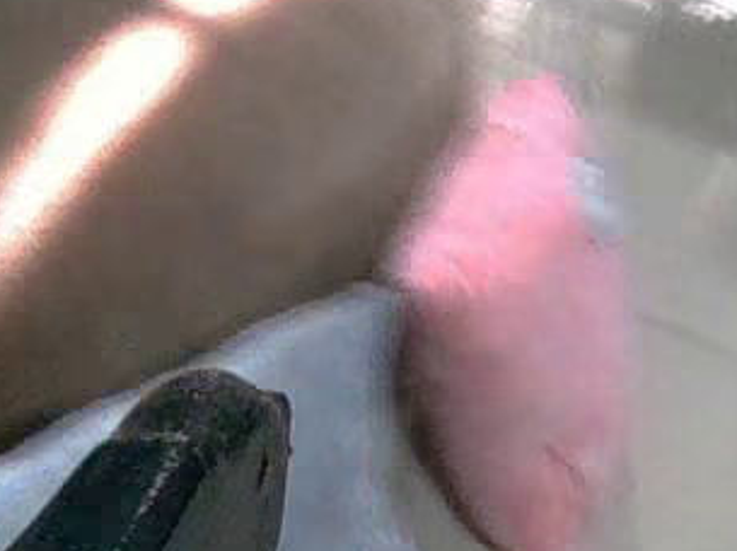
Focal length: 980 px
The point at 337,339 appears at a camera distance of 20.5 in.
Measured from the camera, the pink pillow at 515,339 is 24.6 in away.
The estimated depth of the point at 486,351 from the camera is 24.1 in.
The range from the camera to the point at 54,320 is 20.5 in.
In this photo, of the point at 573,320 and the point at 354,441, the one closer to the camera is the point at 354,441.
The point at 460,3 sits 29.8 in from the camera.
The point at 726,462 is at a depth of 35.3 in.
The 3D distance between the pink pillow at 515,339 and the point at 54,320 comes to 10.6 in.
